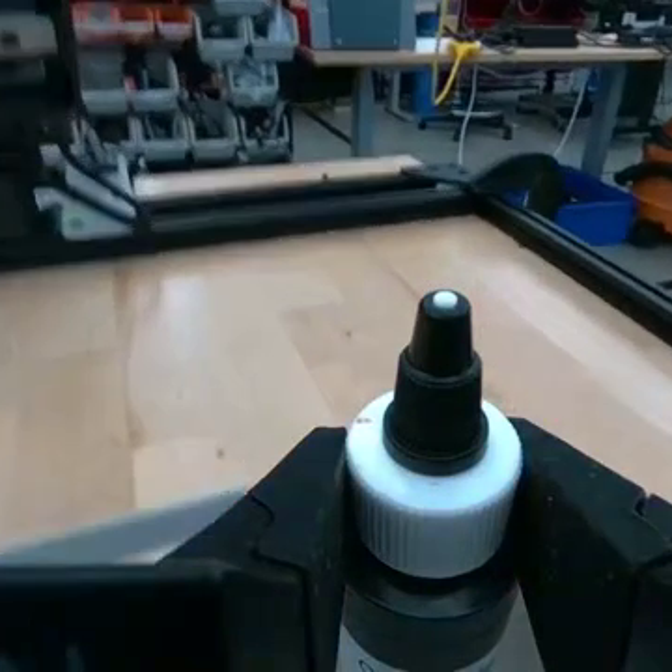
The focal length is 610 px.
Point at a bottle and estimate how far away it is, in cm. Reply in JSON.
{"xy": [432, 437], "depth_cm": 8.2}
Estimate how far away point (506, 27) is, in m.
2.303
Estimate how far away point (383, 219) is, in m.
0.494
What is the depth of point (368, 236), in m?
0.476
